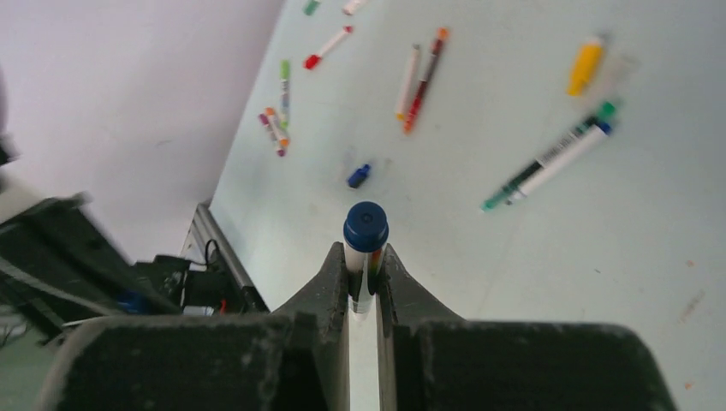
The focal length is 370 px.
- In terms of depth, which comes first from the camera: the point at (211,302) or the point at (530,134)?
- The point at (530,134).
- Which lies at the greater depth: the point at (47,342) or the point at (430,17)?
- The point at (430,17).
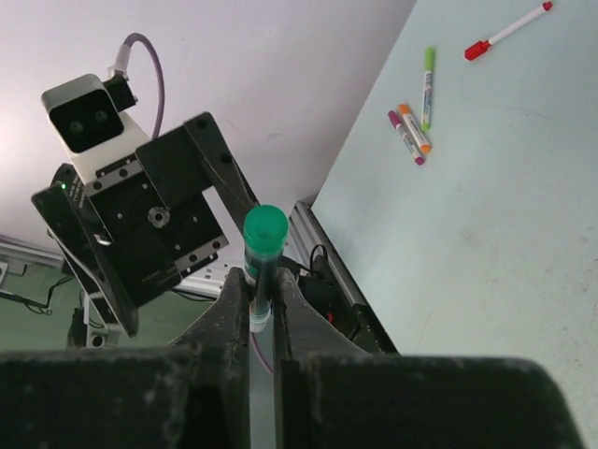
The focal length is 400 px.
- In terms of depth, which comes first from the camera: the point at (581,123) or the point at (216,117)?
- The point at (581,123).
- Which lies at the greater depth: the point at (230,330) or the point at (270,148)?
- The point at (270,148).
